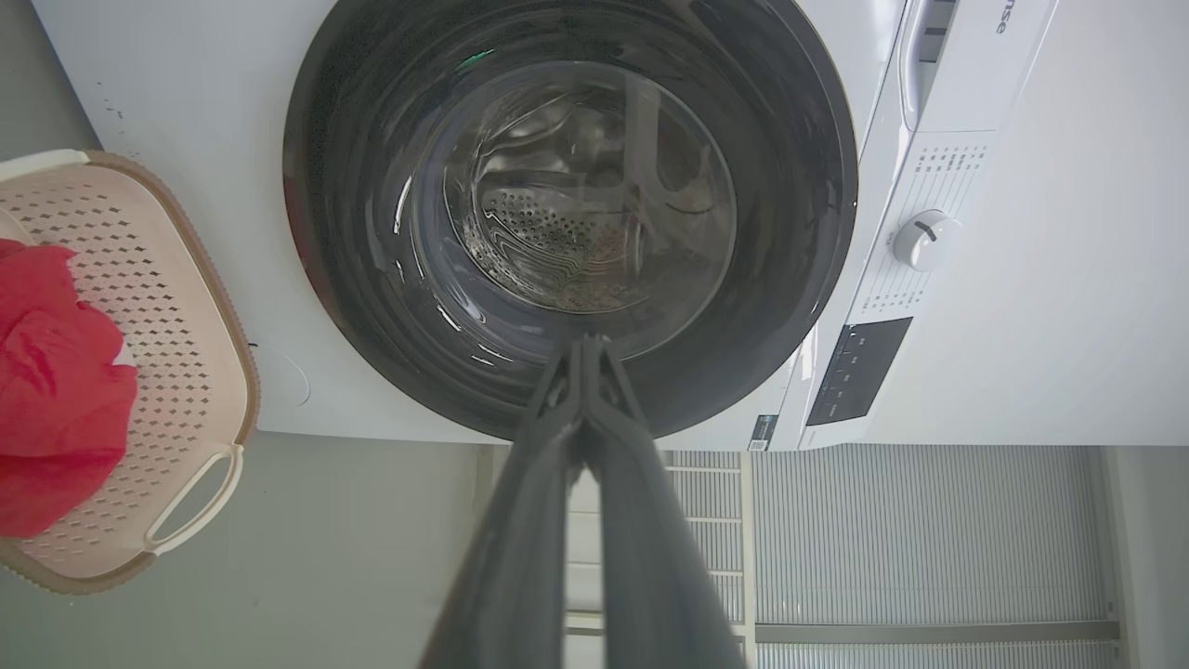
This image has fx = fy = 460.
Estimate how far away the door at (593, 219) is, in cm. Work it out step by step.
True size ~ 48.8 cm
Opposite edges: (289, 219), (853, 219)
Size in pixels = 853 - 289 = 564 px
Distance from the camera = focal length * true size / size in pixels = 460 * 48.8 / 564 = 39.8 cm
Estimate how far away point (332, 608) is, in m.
0.86
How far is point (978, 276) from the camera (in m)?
0.47
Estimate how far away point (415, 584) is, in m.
1.22
